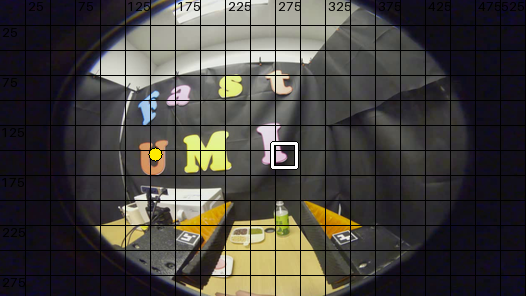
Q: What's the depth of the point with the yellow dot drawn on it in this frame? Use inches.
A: It's 31.3 inches away.
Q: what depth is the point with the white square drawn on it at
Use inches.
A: Roughly 33.4 inches.
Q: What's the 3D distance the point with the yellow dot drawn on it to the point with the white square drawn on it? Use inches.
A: ~38.4 inches
